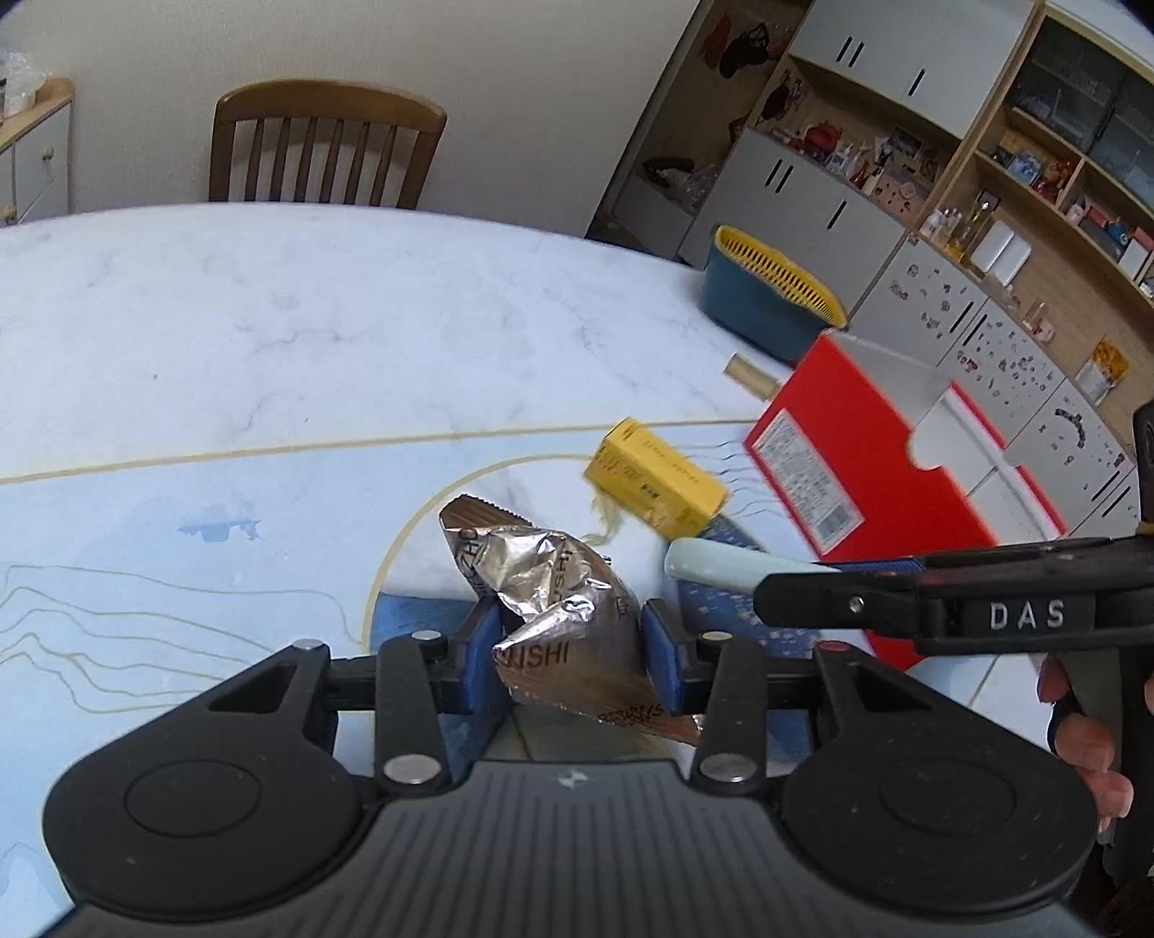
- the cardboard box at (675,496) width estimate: 4.0 cm
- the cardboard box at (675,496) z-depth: 27.5 cm
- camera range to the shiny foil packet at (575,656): 13.3 cm
